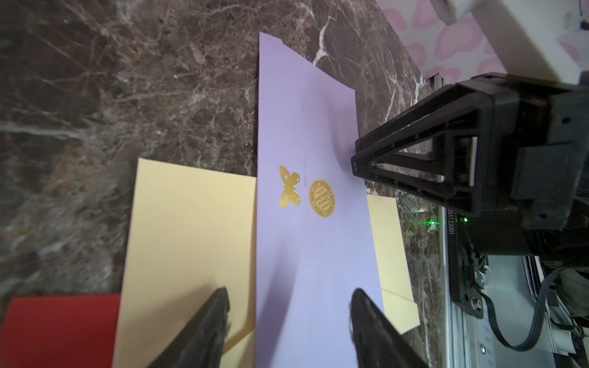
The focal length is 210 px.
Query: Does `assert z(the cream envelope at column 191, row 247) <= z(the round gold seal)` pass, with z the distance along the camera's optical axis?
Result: yes
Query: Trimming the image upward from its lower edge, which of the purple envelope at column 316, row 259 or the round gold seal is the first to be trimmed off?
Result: the purple envelope
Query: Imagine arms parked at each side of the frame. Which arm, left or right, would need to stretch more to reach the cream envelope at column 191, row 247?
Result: right
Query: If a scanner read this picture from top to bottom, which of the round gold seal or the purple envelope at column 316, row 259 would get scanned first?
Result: the round gold seal
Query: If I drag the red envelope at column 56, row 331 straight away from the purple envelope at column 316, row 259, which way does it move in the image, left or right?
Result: left
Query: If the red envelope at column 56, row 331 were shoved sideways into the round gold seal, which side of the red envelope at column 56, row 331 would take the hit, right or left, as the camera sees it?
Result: right
